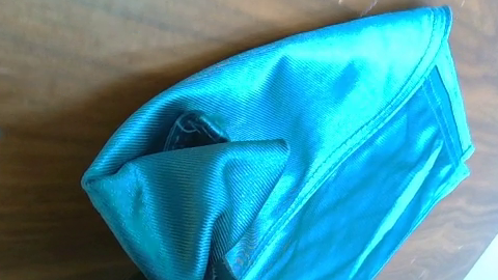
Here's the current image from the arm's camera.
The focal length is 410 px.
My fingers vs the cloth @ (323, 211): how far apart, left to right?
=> Laterally, the cloth lies away from the gripper tips by 6.3 centimetres to the right.
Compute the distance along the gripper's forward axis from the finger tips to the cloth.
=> The forward distance from the fingertips along the gripper's pointing direction to the cloth is 4.5 centimetres.
